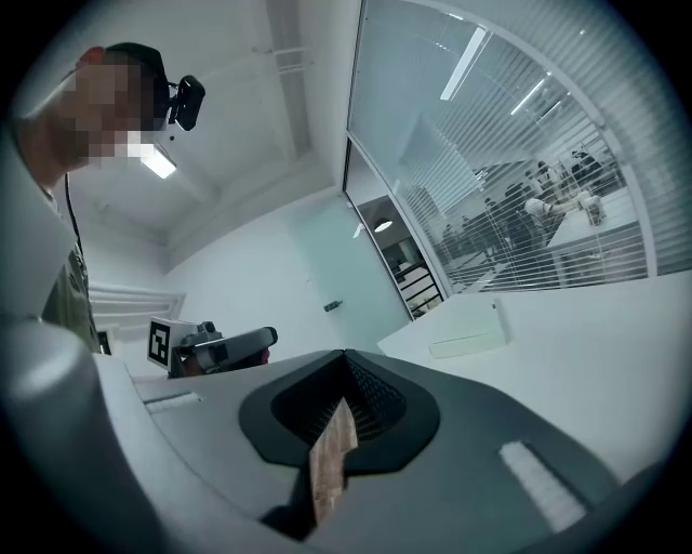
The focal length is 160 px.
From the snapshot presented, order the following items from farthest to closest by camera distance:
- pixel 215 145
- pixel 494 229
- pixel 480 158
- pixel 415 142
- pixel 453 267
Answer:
1. pixel 215 145
2. pixel 453 267
3. pixel 415 142
4. pixel 494 229
5. pixel 480 158

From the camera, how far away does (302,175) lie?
6.772ft

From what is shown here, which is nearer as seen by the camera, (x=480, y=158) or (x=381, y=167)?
(x=480, y=158)

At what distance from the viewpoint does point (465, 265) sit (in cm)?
77.9

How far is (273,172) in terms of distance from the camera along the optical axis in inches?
81.00

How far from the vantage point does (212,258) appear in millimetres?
1815

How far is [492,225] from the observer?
0.530 m

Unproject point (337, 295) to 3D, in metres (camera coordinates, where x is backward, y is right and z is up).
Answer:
(-1.832, -0.110, -0.292)

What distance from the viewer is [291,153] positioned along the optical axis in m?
2.060

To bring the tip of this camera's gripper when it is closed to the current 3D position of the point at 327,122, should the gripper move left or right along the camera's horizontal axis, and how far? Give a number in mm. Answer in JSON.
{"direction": "left", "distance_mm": 200}

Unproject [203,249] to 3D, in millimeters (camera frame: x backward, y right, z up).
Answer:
(-1822, -1994, 289)

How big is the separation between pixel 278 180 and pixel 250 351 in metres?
2.488

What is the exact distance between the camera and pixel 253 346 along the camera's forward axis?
16.4 cm

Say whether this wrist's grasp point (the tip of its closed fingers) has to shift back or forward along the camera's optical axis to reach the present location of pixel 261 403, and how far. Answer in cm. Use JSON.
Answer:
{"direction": "back", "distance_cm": 5.4}

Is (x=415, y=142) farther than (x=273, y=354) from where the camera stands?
No

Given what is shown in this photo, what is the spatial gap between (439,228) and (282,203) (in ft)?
6.195

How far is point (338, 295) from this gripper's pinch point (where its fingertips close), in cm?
174.5

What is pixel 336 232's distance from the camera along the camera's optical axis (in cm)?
194.2

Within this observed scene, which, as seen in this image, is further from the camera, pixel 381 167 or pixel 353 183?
pixel 353 183

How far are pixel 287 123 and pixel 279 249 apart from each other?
1.651m

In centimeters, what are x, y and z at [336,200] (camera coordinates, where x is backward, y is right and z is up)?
(-200.5, -13.9, 89.7)

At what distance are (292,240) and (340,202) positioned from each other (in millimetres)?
770

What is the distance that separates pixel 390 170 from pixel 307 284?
1407mm

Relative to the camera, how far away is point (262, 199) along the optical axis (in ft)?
6.480

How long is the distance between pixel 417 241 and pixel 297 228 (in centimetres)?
142.0

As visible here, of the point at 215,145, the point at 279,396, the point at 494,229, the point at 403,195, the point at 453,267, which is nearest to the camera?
the point at 279,396

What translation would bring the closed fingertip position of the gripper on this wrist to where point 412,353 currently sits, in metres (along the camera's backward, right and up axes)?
(-0.449, 0.253, -0.262)
